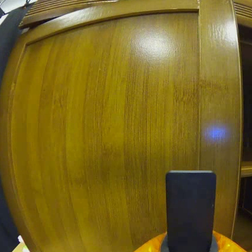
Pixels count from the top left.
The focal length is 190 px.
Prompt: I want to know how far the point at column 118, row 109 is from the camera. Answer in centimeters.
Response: Around 17.1 cm

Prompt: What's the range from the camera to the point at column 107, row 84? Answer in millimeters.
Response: Around 174 mm

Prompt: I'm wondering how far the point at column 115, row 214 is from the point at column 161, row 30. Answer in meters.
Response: Around 0.208 m

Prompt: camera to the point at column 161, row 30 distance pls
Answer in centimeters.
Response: Around 16.4 cm

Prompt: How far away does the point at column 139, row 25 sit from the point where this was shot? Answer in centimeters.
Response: Around 16.8 cm

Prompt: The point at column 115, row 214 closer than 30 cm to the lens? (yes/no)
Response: Yes

